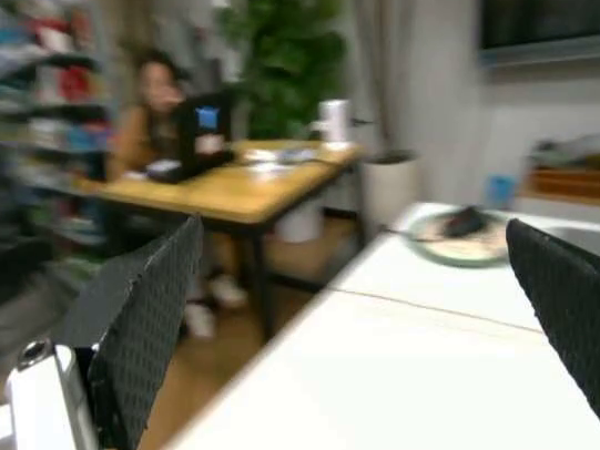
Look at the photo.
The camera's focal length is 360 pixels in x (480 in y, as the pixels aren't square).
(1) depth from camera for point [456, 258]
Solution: The camera is separated from point [456, 258] by 64 cm.
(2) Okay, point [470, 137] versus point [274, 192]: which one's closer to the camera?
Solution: Of point [470, 137] and point [274, 192], the shallower in depth is point [274, 192].
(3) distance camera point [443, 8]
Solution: From the viewpoint of this photo, point [443, 8] is 213 cm away.
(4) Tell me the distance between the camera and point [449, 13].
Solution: The distance from the camera to point [449, 13] is 212 cm.
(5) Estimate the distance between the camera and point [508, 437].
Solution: The camera depth at point [508, 437] is 35 cm.
